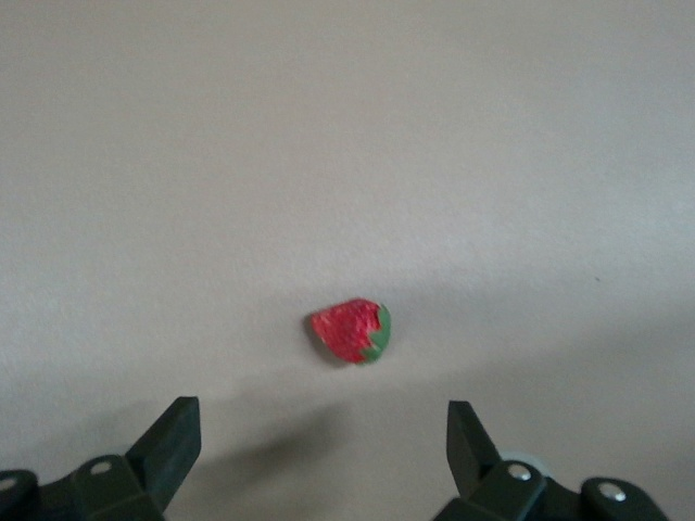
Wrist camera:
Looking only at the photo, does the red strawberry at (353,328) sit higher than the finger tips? yes
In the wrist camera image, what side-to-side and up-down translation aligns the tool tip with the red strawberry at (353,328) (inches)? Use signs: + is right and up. (0.4, 1.2)
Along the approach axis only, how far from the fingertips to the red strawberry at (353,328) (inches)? 1.1
